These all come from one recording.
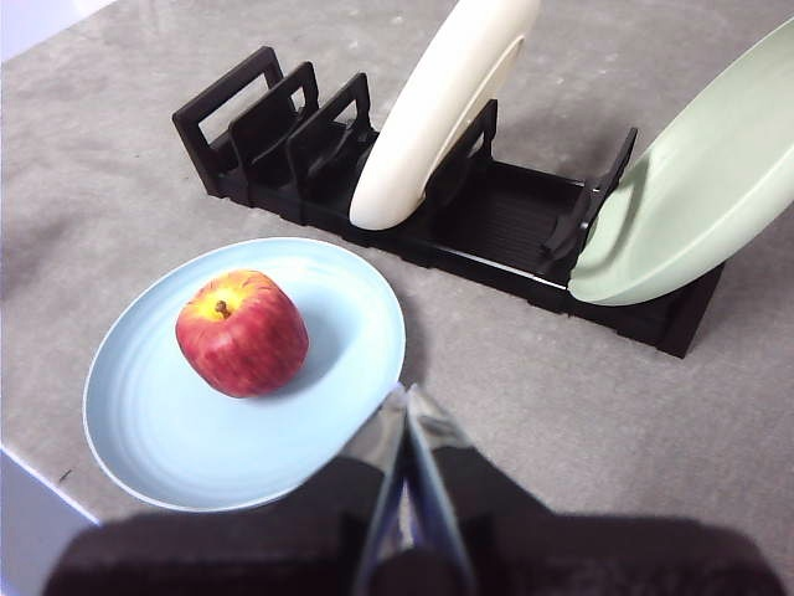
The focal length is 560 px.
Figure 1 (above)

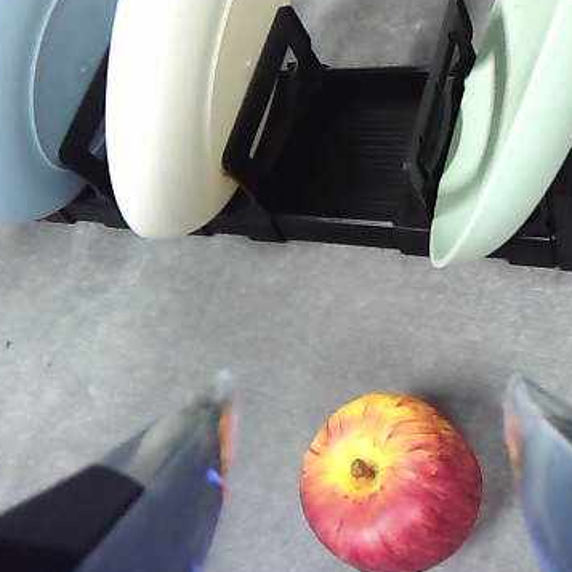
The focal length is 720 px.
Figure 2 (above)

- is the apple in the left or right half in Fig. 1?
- left
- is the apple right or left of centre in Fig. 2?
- right
